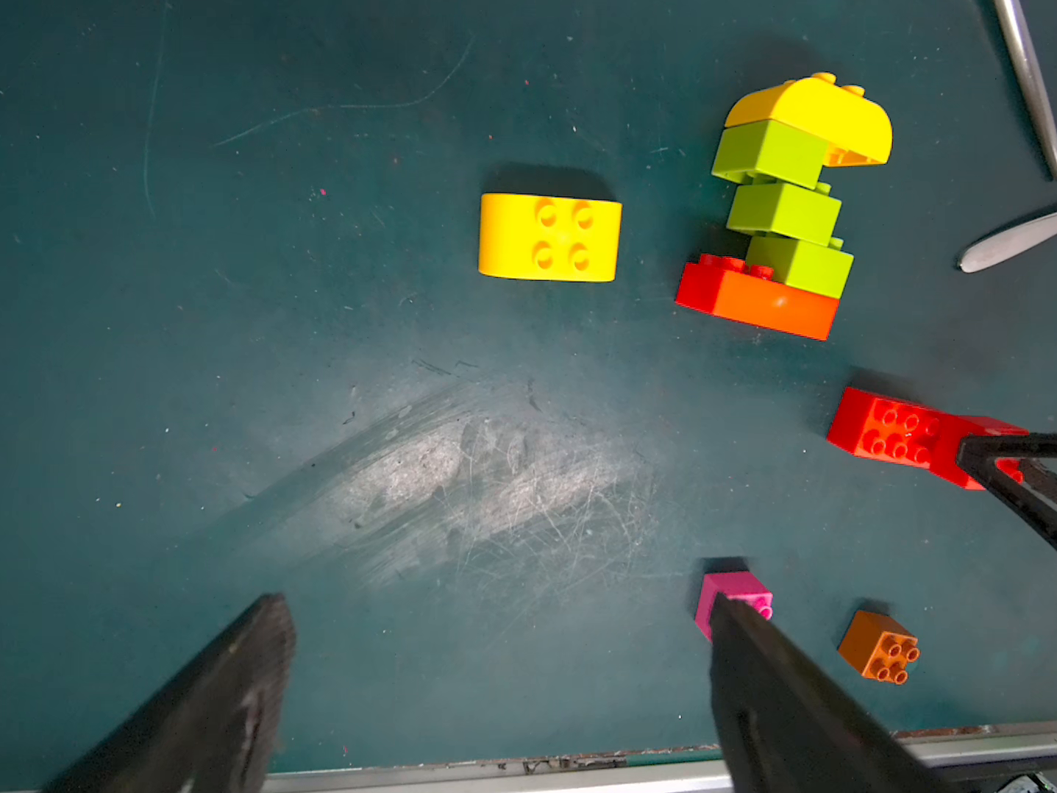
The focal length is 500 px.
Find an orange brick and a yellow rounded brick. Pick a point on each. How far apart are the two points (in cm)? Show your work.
Orange brick: at (877, 647), depth ≈ 31.2 cm
Yellow rounded brick: at (544, 240), depth ≈ 20.4 cm
Gap across the image ≈ 31.0 cm
Depth gap = 31.2 - 20.4 = 10.8 cm
Straight-line distance = sqrt(gap across the image^2 + depth gap^2) = sqrt(31.0^2 + 10.8^2) = 32.8 cm
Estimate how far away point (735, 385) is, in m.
0.266
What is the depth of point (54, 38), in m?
0.171
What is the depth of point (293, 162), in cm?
19.6
